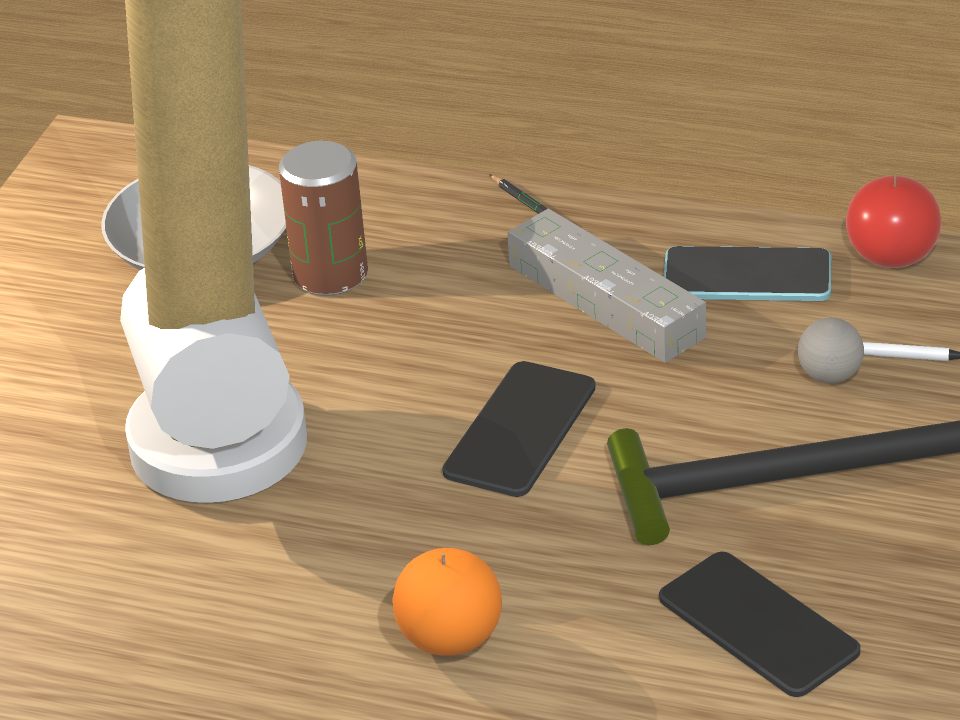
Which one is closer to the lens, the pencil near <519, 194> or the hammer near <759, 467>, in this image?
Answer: the hammer
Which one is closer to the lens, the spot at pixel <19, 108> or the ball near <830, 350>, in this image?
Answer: the ball near <830, 350>
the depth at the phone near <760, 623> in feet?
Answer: 6.6 feet
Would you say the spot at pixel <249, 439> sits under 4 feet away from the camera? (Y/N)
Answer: N
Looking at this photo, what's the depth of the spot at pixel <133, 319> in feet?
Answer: 7.0 feet
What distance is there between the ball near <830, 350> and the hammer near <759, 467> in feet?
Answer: 0.4 feet
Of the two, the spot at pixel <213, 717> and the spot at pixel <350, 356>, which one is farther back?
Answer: the spot at pixel <350, 356>
